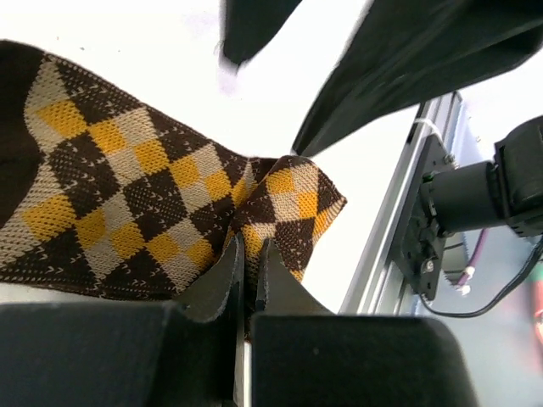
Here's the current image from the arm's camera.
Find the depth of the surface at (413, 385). 1.1in
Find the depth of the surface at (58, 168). 4.5in
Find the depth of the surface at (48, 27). 5.4in
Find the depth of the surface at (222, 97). 7.6in
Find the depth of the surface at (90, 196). 4.7in
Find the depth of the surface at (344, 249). 9.6in
